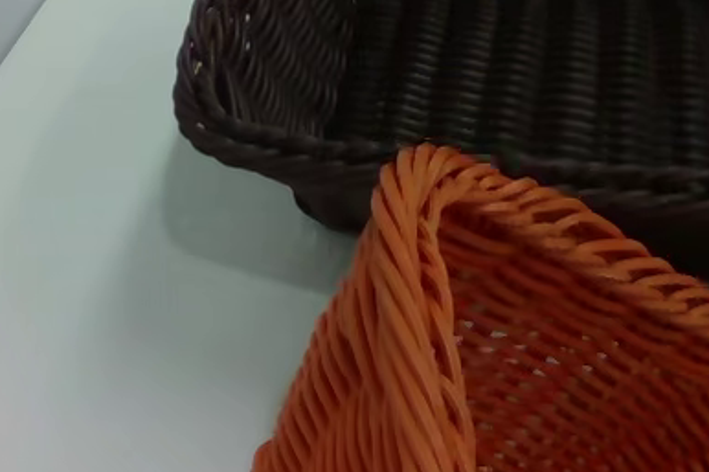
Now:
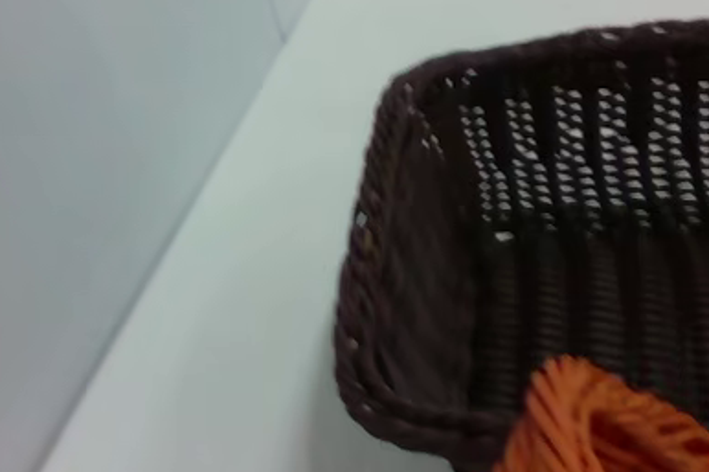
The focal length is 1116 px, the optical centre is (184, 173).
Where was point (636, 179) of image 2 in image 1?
out of view
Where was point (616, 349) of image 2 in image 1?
[479, 96]
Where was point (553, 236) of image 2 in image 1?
out of view
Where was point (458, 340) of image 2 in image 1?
[329, 81]
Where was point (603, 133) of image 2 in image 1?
out of view
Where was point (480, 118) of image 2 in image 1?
out of view
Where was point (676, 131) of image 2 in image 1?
out of view
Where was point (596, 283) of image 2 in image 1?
[475, 34]
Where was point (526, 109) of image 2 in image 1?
out of view
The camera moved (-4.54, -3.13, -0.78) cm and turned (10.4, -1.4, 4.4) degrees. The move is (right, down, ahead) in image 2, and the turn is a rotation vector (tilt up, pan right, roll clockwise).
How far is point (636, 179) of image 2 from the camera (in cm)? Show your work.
Same point in image 1: out of view, so can't triangulate
Depth by eye ≈ 52.0 cm
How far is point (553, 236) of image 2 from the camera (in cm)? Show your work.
Same point in image 1: out of view, so can't triangulate
Depth by eye ≈ 53.7 cm
